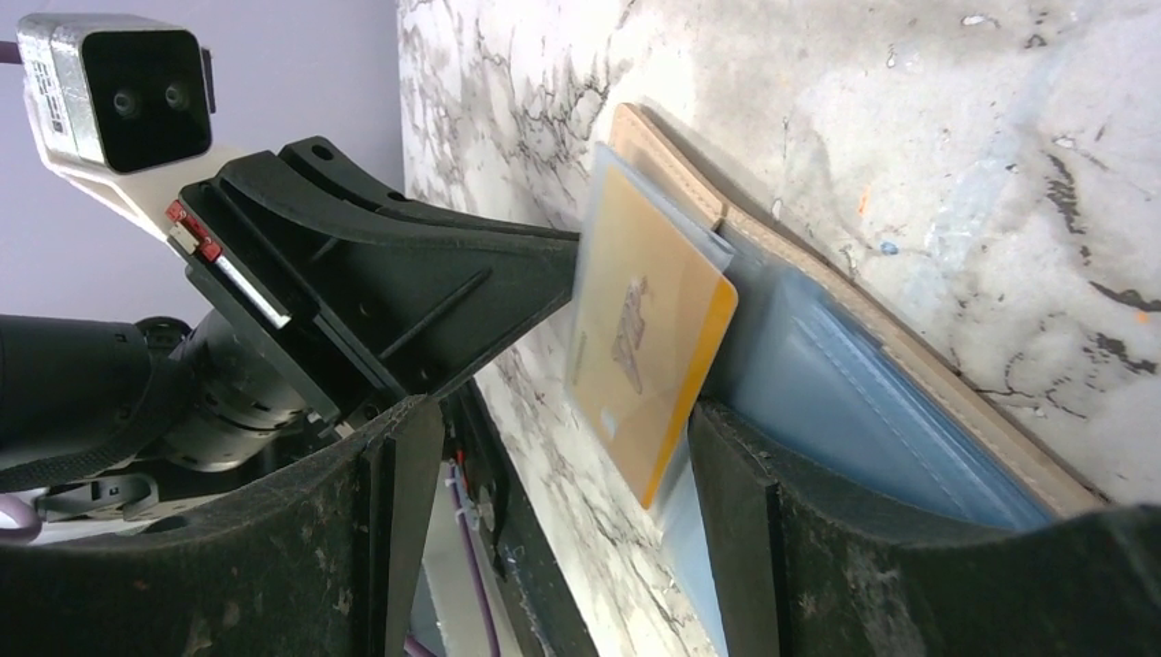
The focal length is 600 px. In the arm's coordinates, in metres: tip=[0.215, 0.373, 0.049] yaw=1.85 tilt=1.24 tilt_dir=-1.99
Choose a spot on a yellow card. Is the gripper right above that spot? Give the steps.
Yellow card: pixel (644, 342)
Spot straight below the gripper: (652, 393)
Error right in the picture ~ -0.002 m
Error up in the picture ~ 0.013 m
Picture right, in the arm's axes = (cos(yaw), sin(yaw)) = (cos(1.85), sin(1.85)) = (-0.276, 0.961)
Picture up, in the arm's axes = (-sin(yaw), cos(yaw)) = (-0.961, -0.276)
Move = error right * picture right + error up * picture up = -0.002 * (-0.276, 0.961) + 0.013 * (-0.961, -0.276) = (-0.012, -0.006) m
New position = tip + move = (0.215, 0.373) + (-0.012, -0.006) = (0.203, 0.367) m
Distance to move = sqrt((-0.012)**2 + (-0.006)**2) = 0.013 m
Lined up (within 0.02 m)? 0.013 < 0.02, so yes
